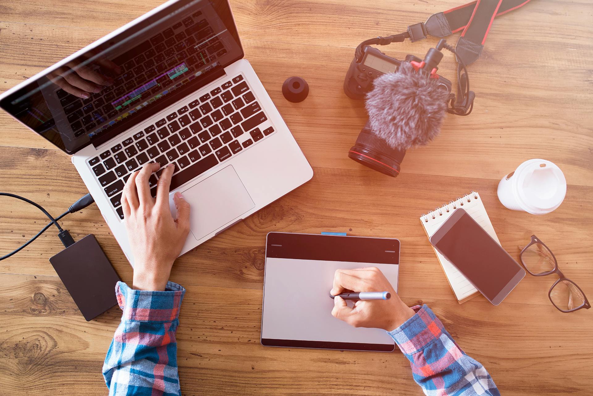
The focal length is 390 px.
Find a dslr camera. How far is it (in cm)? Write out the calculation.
Position in the image: (364, 84)
Endpoints: (369, 166), (393, 58)
Span in the image = √((393 - 369)² + (166 - 58)²) = 111 px
True span ≈ 16.3 cm
Distance from the camera = focal length · true span / span in the image = 390 · 16.3 / 111 = 57.3 cm
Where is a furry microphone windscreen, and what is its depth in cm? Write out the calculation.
Position in the image: (406, 107)
Endpoints: (386, 74), (427, 142)
Span in the image = √((427 - 386)² + (142 - 74)²) = 79 px
True span ≈ 9.9 cm
Distance from the camera = focal length · true span / span in the image = 390 · 9.9 / 79 = 48.9 cm
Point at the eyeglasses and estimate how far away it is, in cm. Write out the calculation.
Position in the image: (549, 266)
Endpoints: (527, 245), (578, 308)
Span in the image = √((578 - 527)² + (308 - 245)²) = 81 px
True span ≈ 13.5 cm
Distance from the camera = focal length · true span / span in the image = 390 · 13.5 / 81 = 65.0 cm
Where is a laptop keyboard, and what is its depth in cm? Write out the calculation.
Position in the image: (186, 140)
Endpoints: (99, 181), (259, 104)
Span in the image = √((259 - 99)² + (181 - 104)²) = 178 px
True span ≈ 26.9 cm
Distance from the camera = focal length · true span / span in the image = 390 · 26.9 / 178 = 58.9 cm
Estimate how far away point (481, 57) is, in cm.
65.7
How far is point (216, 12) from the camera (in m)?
0.520
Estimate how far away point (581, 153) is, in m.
0.657
